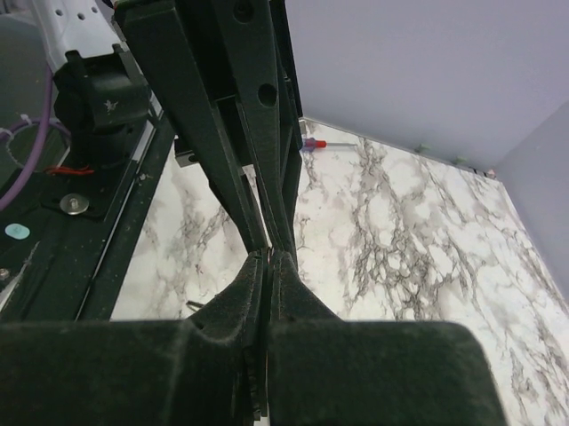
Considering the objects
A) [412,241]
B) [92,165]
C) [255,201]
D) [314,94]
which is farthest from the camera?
[314,94]

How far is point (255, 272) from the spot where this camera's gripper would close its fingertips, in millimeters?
35

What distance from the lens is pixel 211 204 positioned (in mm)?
477

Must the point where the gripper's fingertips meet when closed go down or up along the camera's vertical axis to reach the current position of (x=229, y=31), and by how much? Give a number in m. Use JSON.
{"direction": "up", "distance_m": 0.088}

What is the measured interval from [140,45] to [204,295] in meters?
0.316

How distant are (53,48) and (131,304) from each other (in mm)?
265

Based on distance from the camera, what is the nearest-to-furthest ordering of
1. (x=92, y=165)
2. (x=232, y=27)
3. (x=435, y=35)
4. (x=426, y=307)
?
(x=232, y=27)
(x=92, y=165)
(x=426, y=307)
(x=435, y=35)

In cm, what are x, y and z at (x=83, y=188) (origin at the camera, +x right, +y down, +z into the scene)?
(-24.8, -3.3, 41.9)

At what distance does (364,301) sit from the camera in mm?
466

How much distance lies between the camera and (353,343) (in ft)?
0.103

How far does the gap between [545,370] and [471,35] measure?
0.557 m

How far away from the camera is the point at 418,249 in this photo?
0.561 meters

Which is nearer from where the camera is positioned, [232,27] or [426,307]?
[232,27]

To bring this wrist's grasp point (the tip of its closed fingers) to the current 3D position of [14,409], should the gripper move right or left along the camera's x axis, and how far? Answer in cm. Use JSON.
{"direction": "left", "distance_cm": 1.7}

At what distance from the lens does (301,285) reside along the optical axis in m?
0.102

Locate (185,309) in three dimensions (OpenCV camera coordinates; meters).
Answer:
(-0.112, 0.103, 0.381)

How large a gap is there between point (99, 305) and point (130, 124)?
0.266 metres

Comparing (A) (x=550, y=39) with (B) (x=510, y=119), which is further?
(B) (x=510, y=119)

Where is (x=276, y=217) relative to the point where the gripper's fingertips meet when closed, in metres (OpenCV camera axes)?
(0.001, -0.018, 0.006)

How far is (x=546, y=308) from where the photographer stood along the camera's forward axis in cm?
58.2

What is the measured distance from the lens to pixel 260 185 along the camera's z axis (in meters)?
0.152

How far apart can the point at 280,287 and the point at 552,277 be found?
0.741 metres

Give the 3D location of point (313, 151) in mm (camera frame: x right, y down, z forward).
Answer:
(47, -115, 623)

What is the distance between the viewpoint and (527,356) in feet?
1.654

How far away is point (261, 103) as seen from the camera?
144 mm

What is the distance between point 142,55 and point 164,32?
12 millimetres

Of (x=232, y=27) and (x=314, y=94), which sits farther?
(x=314, y=94)
